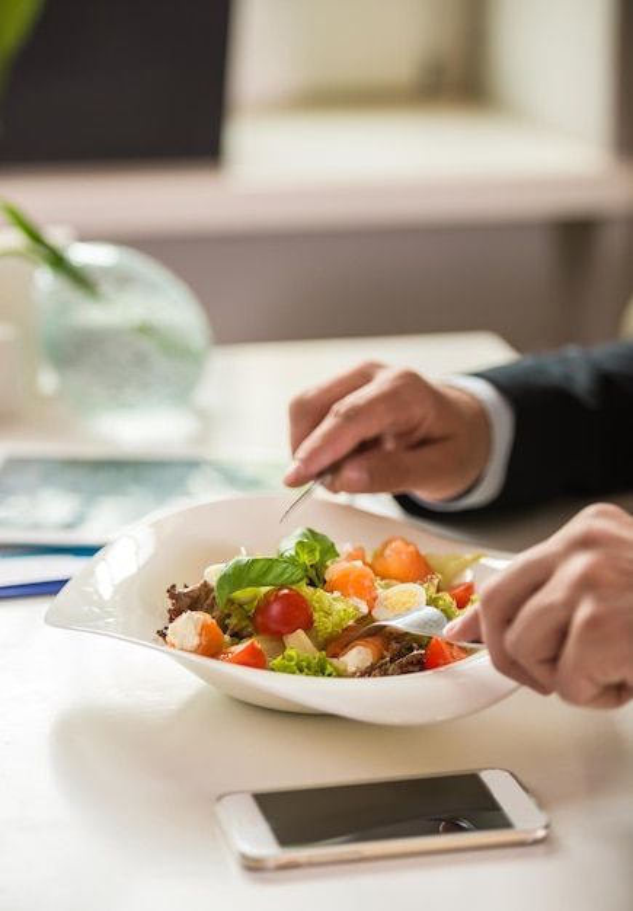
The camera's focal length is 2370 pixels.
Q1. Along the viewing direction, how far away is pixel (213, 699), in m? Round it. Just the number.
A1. 1.17

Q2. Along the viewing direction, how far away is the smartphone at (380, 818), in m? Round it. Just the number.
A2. 1.05

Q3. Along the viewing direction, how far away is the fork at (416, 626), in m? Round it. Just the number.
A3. 1.14

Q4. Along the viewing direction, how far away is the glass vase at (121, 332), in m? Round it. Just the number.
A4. 1.66

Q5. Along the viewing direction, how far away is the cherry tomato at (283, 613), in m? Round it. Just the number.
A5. 1.16

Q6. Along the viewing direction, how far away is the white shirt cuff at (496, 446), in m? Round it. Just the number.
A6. 1.50

